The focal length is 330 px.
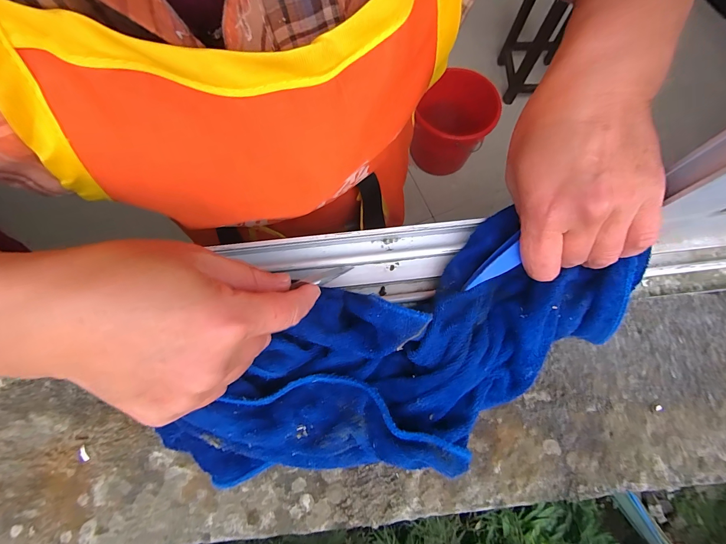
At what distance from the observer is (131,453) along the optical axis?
0.740 ft

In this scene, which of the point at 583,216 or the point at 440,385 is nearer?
the point at 583,216

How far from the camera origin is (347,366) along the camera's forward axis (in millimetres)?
226

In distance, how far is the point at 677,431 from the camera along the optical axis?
8.97 inches

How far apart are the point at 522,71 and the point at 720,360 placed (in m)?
1.441

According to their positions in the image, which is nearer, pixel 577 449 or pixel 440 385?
pixel 440 385

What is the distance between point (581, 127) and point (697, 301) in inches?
7.70

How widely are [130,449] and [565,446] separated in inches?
11.67

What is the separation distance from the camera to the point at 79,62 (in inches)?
4.97

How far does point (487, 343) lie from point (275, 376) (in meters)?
0.142

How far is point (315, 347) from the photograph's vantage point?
0.228m

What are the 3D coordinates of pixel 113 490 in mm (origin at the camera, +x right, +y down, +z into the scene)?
(-166, 145, 220)

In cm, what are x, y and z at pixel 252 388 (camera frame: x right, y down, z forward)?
(-7.1, 7.5, 21.2)

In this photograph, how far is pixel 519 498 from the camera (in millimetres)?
219

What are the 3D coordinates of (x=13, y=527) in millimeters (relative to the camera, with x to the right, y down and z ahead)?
(-228, 167, 216)

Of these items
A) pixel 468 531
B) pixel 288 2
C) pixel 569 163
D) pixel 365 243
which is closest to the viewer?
pixel 288 2

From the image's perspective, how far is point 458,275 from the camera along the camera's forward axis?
0.795 feet

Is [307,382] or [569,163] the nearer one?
[569,163]

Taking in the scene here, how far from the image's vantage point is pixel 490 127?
3.538 feet

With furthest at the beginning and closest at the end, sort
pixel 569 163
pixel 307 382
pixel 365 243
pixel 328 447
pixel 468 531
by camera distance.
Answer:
pixel 468 531 → pixel 365 243 → pixel 307 382 → pixel 328 447 → pixel 569 163

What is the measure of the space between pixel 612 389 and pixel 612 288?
74 mm

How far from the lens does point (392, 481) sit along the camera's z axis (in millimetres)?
218

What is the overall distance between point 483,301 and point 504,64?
60.91 inches
